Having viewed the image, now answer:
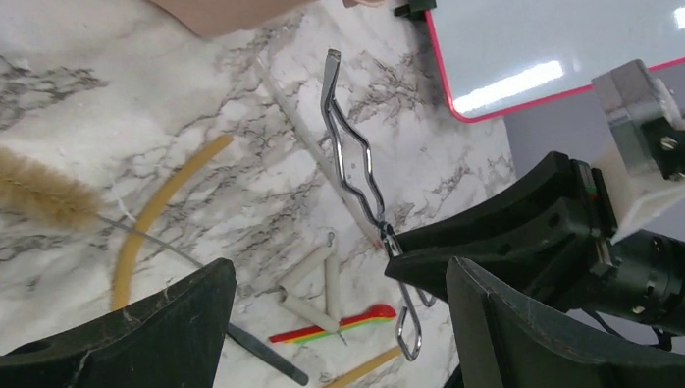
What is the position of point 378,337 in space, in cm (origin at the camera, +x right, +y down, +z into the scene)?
(3.4, 13.6, 39.4)

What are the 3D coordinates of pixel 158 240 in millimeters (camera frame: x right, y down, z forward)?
(-109, 28, 256)

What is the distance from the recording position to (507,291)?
0.107 meters

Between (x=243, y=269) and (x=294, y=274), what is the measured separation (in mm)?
42

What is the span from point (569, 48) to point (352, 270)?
34.6 cm

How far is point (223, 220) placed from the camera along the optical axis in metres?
0.291

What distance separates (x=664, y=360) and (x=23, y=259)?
25.4cm

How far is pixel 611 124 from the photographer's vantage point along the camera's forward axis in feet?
0.599

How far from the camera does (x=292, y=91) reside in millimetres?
348

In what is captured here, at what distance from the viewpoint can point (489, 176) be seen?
23.58 inches

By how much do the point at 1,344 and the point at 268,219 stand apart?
0.541 feet

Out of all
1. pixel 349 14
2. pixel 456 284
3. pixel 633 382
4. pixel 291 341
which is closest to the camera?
pixel 633 382

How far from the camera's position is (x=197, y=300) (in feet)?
0.371

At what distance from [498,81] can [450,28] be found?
0.252ft

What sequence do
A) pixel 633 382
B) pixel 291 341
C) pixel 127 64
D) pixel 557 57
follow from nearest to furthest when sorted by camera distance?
pixel 633 382
pixel 127 64
pixel 291 341
pixel 557 57

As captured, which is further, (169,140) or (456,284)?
(169,140)

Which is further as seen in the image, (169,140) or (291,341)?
(291,341)

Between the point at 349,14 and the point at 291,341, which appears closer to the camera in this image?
the point at 291,341

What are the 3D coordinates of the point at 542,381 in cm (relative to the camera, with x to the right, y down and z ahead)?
(3.6, 3.4, 7.3)

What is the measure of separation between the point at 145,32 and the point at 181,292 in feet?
0.707

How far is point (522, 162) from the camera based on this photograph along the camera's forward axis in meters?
0.683

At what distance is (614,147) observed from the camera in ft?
0.699

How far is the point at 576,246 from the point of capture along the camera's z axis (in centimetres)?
20.4
